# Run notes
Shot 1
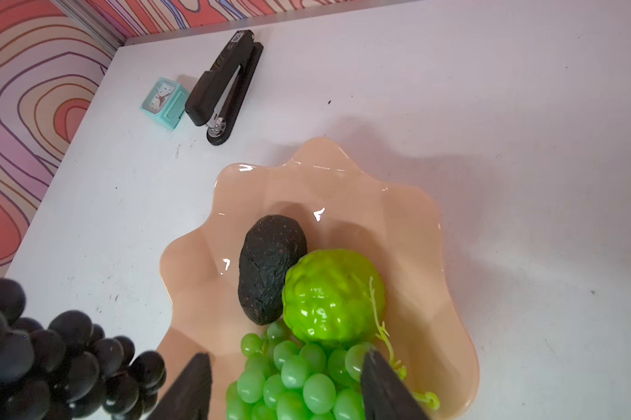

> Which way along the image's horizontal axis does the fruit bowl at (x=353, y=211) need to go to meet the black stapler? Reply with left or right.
Left.
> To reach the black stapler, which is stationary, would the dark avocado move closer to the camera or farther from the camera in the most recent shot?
Farther.
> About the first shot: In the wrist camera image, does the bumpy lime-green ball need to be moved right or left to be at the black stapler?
Left.
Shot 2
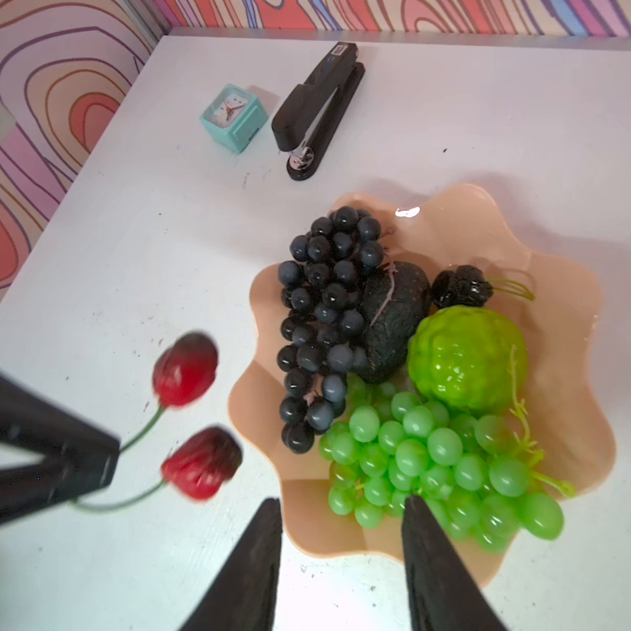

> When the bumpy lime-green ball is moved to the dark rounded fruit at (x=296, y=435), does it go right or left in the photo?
Left.
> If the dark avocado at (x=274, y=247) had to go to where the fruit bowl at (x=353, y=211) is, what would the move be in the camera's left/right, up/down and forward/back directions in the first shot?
0.067 m right, 0.026 m up, 0.016 m forward.
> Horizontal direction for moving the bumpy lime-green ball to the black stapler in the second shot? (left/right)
Left.
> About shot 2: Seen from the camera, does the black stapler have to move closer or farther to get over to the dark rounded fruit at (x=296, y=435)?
Closer.
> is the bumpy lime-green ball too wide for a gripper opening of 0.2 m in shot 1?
No.
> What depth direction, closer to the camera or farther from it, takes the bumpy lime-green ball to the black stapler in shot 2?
Farther.
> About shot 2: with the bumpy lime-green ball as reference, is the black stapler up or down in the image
Up.
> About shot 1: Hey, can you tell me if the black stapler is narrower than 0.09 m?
Yes.
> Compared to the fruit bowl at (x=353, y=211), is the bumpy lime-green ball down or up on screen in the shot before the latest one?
Down.
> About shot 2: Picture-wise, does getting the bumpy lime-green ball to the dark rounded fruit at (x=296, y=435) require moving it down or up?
Down.
